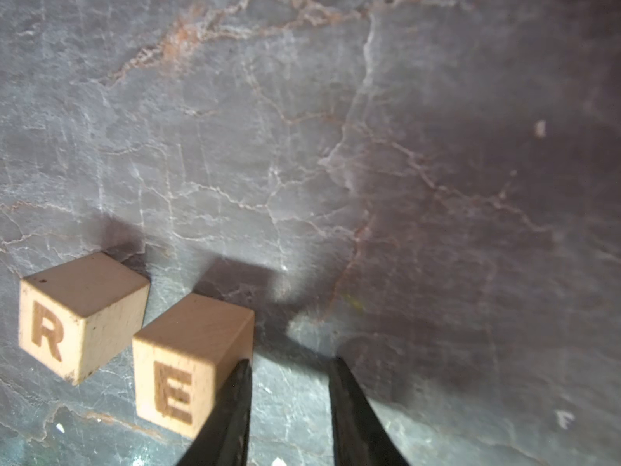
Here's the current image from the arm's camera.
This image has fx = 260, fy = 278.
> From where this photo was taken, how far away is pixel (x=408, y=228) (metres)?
0.083
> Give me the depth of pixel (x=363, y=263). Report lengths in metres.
0.088
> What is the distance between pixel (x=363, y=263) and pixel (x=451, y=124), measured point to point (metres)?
0.044
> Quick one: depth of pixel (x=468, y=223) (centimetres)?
7.9
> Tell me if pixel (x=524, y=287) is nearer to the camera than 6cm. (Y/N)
N.
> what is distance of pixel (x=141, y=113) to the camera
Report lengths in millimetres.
92
